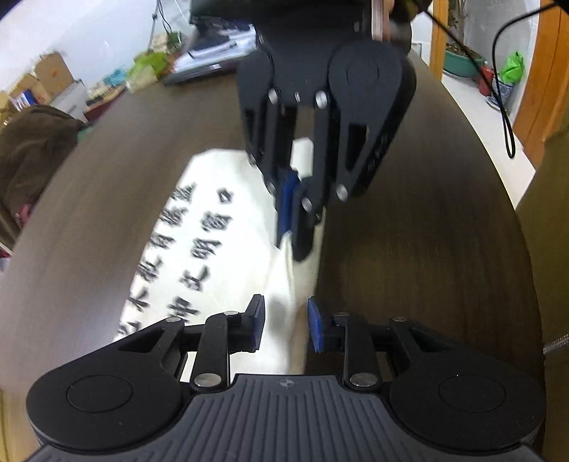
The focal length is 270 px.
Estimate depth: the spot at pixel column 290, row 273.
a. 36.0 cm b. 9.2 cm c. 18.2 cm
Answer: c.
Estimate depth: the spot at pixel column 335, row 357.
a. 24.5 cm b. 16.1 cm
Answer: b.
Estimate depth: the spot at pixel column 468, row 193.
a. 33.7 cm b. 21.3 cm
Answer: b.
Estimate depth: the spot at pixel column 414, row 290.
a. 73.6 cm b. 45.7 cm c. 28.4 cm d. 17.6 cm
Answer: d.
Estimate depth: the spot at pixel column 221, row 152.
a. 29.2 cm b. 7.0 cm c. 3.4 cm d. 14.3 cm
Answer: a.
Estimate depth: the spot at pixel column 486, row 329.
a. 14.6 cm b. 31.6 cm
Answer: a.
